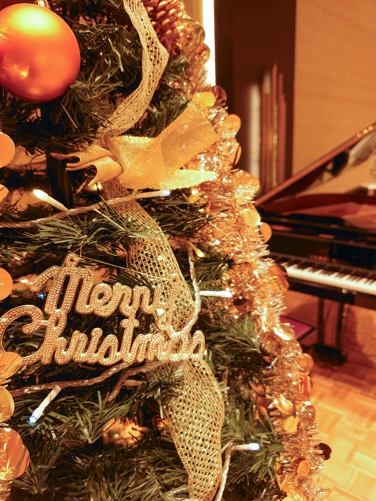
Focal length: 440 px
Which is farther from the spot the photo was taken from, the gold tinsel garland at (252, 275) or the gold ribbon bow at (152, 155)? the gold tinsel garland
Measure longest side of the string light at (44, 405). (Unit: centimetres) about 4.1 centimetres
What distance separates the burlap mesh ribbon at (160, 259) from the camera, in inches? about 18.1 inches
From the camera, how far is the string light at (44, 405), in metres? about 0.389 metres
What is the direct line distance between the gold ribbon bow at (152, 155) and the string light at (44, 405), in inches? about 10.0 inches
